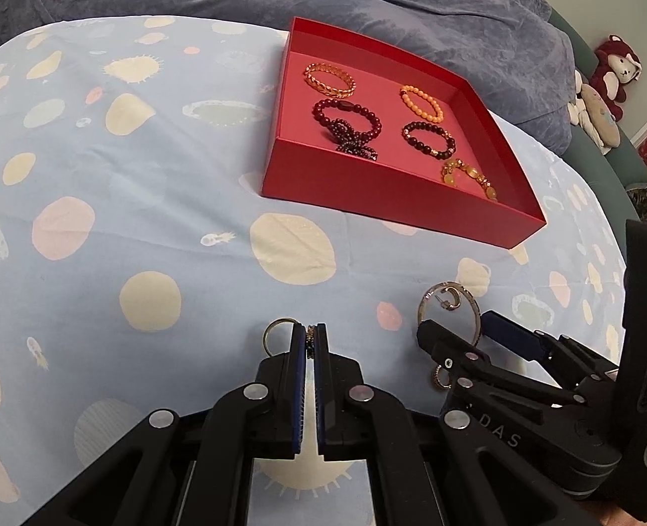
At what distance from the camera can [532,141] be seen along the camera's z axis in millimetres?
456

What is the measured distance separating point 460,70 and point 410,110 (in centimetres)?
66.6

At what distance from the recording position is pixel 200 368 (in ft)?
0.447

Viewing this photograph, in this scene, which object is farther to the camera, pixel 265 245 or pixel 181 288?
pixel 265 245

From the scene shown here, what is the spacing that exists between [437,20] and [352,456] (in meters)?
1.322

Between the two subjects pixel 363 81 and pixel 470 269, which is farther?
pixel 363 81

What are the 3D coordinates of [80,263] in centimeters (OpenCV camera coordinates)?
(-13.5, 0.2, 13.3)

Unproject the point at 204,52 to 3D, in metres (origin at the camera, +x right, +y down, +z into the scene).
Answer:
(-0.128, -0.230, 0.258)

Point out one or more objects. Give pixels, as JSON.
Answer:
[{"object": "small dark beaded ring", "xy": [309, 340]}, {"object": "plain gold ring", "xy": [276, 333]}]

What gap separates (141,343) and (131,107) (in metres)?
0.183

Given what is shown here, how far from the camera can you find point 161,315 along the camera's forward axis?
14.0 cm

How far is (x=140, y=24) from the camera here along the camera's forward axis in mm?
260

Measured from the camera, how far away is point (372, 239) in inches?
8.16

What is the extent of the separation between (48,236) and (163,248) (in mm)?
81

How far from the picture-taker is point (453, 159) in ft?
0.940

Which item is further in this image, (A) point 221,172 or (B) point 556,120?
(B) point 556,120

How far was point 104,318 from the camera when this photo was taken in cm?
12.7

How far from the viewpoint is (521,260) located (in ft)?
0.860
